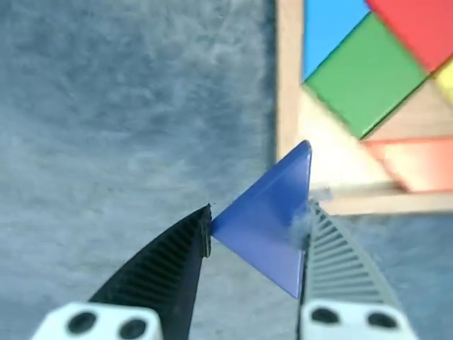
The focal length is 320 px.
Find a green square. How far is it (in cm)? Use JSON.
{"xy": [370, 74], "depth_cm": 13.0}
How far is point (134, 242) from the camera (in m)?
0.17
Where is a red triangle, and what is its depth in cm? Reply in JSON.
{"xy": [419, 163], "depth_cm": 14.6}
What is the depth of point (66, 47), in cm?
13.9
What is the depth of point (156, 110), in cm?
14.7
